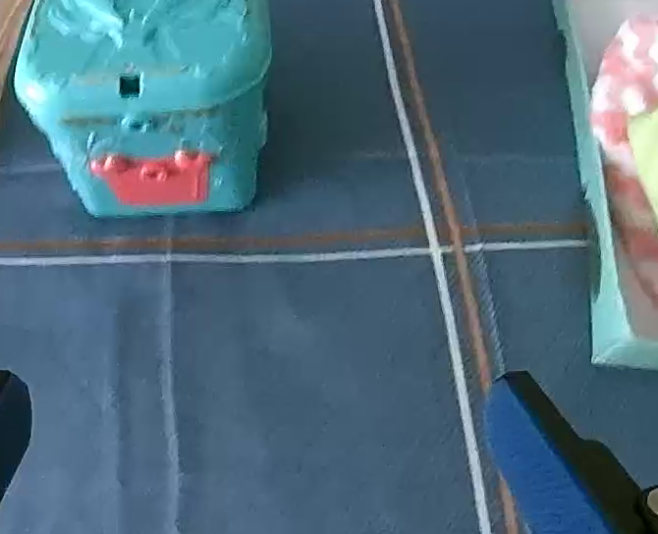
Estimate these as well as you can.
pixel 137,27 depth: 16.5 centimeters.
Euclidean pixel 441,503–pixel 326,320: 7.7 centimeters.
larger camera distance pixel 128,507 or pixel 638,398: Pixel 638,398.
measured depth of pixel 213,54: 16.4 centimeters.
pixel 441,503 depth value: 19.0 centimeters.
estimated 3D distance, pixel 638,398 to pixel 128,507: 19.0 centimeters.
